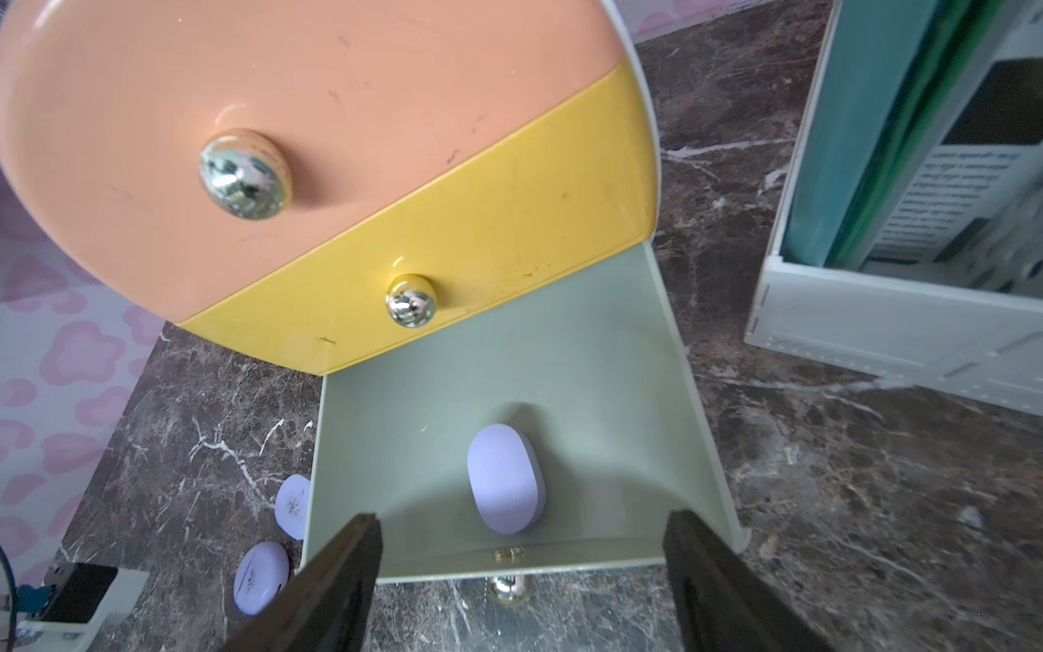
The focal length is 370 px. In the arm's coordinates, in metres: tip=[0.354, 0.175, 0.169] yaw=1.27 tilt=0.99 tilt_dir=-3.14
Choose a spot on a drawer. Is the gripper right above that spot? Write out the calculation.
Drawer: at (564, 349)
Where the gripper would land: (625, 528)
Gap right in the picture ≈ -0.023 m
Gap up in the picture ≈ 0.102 m
Picture right, in the arm's axes = (cos(yaw), sin(yaw)) = (cos(1.27), sin(1.27)) = (0.296, 0.955)
Picture up, in the arm's axes = (-sin(yaw), cos(yaw)) = (-0.955, 0.296)
Move = gap right × picture right + gap up × picture up = -0.023 × (0.296, 0.955) + 0.102 × (-0.955, 0.296) = (-0.104, 0.008) m
Goal = tip + move = (0.354, 0.175) + (-0.104, 0.008) = (0.250, 0.183) m
Distance to move = √((-0.104)² + 0.008²) = 0.104 m
Lined up (within 0.02 m)? 0.104 ≥ 0.02, so no
